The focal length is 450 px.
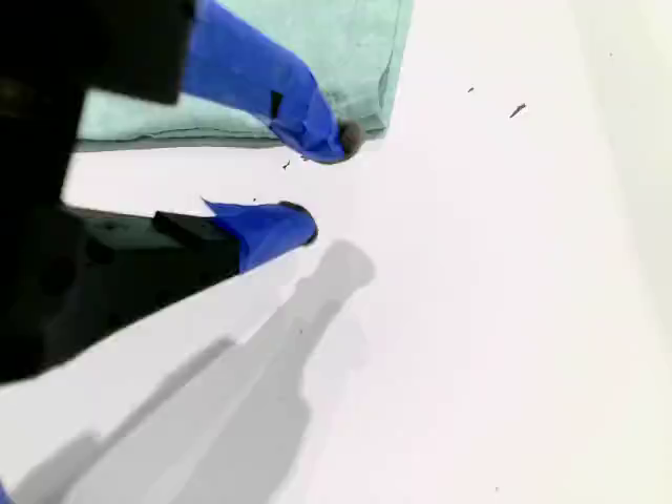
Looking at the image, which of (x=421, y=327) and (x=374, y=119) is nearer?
(x=421, y=327)

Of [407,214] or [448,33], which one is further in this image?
[448,33]

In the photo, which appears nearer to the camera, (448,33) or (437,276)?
(437,276)

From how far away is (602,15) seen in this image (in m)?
0.198

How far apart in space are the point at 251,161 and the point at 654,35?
0.558 ft

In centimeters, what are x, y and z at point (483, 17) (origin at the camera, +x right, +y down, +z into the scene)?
(5.9, -11.7, 21.7)

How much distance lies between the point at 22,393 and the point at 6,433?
0.50 inches

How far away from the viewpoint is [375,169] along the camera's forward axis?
0.171m

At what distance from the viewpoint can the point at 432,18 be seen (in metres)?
0.228

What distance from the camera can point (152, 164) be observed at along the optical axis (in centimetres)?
20.3

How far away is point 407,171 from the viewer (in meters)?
0.167

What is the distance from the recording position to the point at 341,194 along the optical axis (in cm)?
16.8

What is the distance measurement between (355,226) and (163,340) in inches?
2.94

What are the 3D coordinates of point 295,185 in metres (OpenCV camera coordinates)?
(-0.025, -0.025, 0.176)

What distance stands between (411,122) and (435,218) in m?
0.056

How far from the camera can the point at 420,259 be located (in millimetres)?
144

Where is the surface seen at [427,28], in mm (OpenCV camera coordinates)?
(33, -115, 223)

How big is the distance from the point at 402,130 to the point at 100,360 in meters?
0.140

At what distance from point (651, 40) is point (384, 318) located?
0.162 metres

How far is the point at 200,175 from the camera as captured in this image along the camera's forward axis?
0.192 meters

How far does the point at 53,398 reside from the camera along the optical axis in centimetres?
14.3
